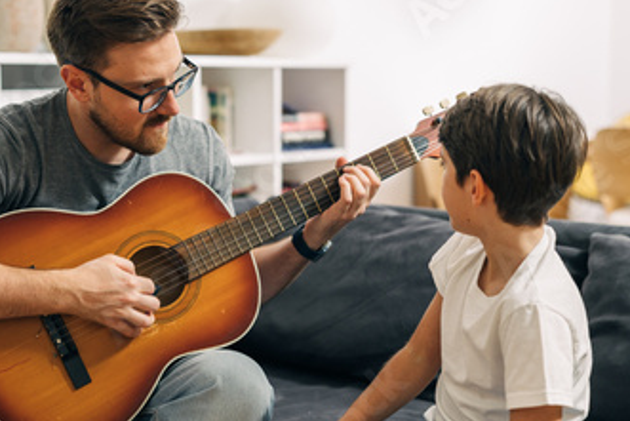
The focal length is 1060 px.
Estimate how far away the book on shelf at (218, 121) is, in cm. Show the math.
Edges: (225, 86), (228, 148)
Physical span ≈ 21.3 cm
Span in the image = √((228 - 225)² + (148 - 86)²) = 62 px
Depth = focal length · physical span / span in the image = 1060 · 21.3 / 62 = 364.2 cm
